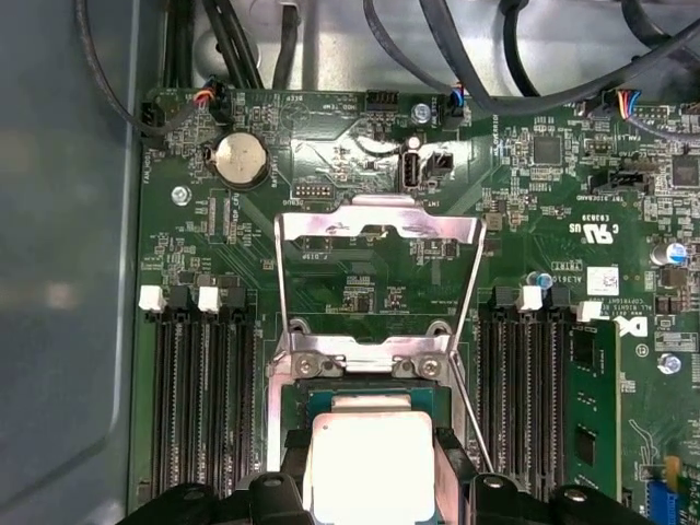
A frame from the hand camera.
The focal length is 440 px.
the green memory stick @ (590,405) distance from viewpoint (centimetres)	15
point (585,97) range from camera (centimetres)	17
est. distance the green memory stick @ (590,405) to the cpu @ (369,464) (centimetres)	8
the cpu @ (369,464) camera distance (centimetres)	15
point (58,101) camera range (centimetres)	12
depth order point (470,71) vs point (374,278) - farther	point (374,278)
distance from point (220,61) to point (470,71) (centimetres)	11
